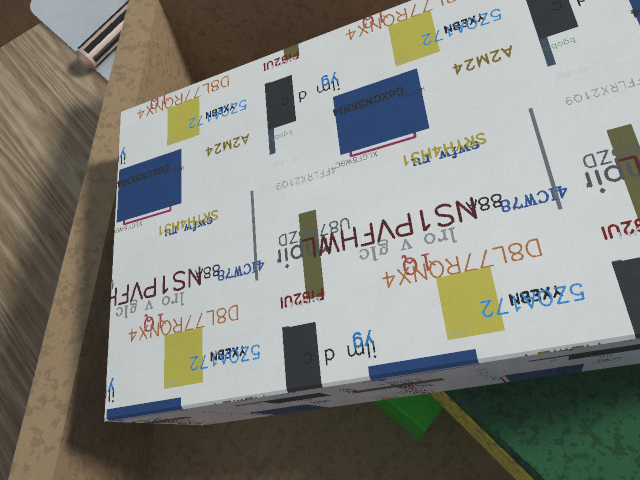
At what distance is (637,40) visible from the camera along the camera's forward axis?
0.123m

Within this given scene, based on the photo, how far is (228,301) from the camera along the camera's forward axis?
14.3cm

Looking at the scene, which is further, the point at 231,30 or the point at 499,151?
the point at 231,30

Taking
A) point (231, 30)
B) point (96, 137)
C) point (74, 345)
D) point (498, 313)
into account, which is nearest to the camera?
point (498, 313)

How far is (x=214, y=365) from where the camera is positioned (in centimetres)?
13.8

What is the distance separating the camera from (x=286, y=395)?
0.437ft

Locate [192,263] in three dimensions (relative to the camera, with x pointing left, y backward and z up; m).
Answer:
(0.036, -0.151, -0.007)

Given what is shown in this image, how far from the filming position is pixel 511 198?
0.122 m

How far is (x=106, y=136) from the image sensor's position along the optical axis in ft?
0.701

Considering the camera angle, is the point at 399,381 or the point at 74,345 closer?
the point at 399,381

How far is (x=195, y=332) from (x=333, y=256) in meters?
0.043

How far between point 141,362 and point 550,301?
10.5 centimetres

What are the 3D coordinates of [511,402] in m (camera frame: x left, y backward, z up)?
(-0.056, -0.159, -0.048)

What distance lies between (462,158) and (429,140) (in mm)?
10

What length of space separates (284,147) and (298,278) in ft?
0.129

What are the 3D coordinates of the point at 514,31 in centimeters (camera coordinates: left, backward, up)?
(-4.9, -13.6, 5.3)

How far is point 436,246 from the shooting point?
0.412 feet

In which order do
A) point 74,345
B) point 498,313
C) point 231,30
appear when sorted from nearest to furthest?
1. point 498,313
2. point 74,345
3. point 231,30

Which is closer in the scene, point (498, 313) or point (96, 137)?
point (498, 313)

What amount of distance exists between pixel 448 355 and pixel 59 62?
1.070 feet

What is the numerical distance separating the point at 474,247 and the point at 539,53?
0.169 feet

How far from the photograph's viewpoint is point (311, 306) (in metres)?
0.133

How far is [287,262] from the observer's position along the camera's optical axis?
0.140m
